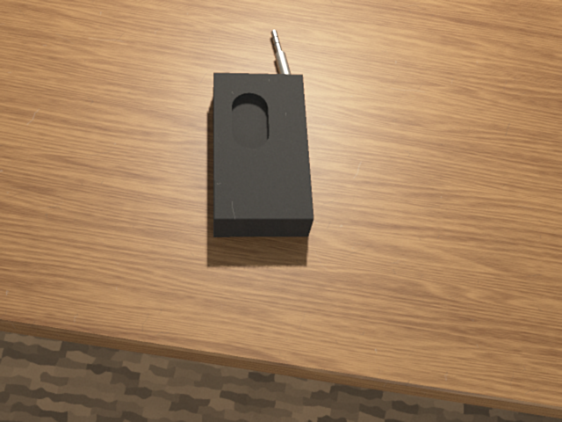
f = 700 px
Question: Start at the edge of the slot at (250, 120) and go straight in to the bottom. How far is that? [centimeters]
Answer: 0.9

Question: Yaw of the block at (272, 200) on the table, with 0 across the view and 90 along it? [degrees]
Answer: 87

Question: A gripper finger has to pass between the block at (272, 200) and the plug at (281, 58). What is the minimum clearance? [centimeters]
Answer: 0.7

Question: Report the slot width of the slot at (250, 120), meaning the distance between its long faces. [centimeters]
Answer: 3.2

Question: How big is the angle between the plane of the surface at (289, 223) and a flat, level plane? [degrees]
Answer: 90

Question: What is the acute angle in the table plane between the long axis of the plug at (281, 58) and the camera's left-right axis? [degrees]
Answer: 77

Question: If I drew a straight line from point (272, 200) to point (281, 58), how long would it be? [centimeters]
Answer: 17.1

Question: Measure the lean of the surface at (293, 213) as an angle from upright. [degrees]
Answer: 90

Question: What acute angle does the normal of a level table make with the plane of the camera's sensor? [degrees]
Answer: 62

